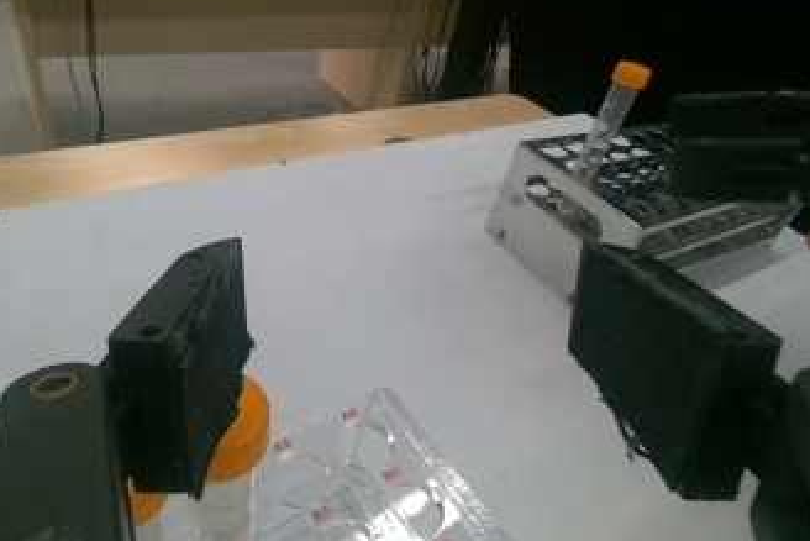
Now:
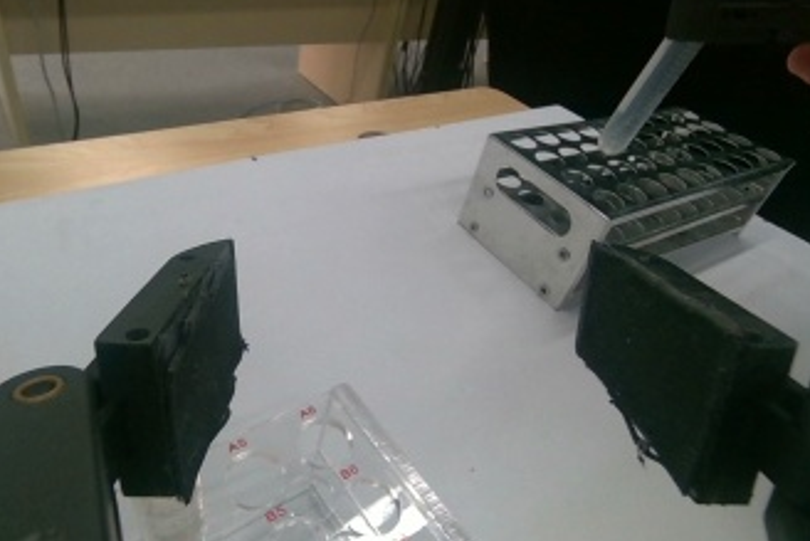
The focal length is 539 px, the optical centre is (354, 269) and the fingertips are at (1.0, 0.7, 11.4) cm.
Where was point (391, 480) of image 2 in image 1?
[433, 483]
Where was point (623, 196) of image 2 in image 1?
[655, 205]
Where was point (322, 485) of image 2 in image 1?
[358, 486]
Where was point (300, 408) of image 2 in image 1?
[341, 411]
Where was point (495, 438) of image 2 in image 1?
[527, 445]
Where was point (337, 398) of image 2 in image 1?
[377, 401]
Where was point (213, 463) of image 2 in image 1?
[262, 462]
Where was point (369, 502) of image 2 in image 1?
[412, 504]
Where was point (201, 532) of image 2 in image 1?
[249, 529]
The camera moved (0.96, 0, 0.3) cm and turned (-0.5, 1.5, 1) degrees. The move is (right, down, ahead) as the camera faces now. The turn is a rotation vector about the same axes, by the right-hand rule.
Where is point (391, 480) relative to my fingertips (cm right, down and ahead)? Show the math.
In image 1: (433, 483)
Lens distortion: small
Without the rotation = (433, 483) rotated by (0.5, -1.5, -1) degrees = (422, 476)
Shift in x = 422 - 391 = 31 px
Pixels from centre = 422 - 354 = 68 px
Depth = (focal length * move right - pixels from centre * move ahead) / shift = (539 * 0.96 - 68 * 0.3) / 31 = (517.44 - 20.4) / 31 = 497.04 / 31 = 16.0 cm
Right of the camera = (x - centre x) * depth / focal length = (391 - 354) * 16.0 / 539 = 1.1 cm
Down from the camera = (y - centre y) * depth / focal length = (480 - 269) * 16.0 / 539 = 6.3 cm
From the fingertips = (right, down, depth) - fingertips = (1.1, 6.3, 16.0) - (1.0, 0.7, 11.4) = (0.1, 5.6, 4.6) cm
Between the fingers? no
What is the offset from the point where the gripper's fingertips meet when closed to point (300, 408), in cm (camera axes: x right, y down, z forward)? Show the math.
In image 1: (341, 411)
Lens distortion: small
Without the rotation = (341, 411) rotated by (0.5, -1.5, -1) degrees = (329, 406)
Shift in x = 329 - 300 = 29 px
Pixels from centre = 329 - 354 = -25 px
Depth = (focal length * move right - pixels from centre * move ahead) / shift = (539 * 0.96 - (-25) * 0.3) / 29 = (517.44 - (-7.5)) / 29 = 524.94 / 29 = 18.1 cm
Right of the camera = (x - centre x) * depth / focal length = (300 - 354) * 18.1 / 539 = -1.8 cm
Down from the camera = (y - centre y) * depth / focal length = (408 - 269) * 18.1 / 539 = 4.7 cm
From the fingertips = (right, down, depth) - fingertips = (-1.8, 4.7, 18.1) - (1.0, 0.7, 11.4) = (-2.8, 4.0, 6.7) cm
Between the fingers? no
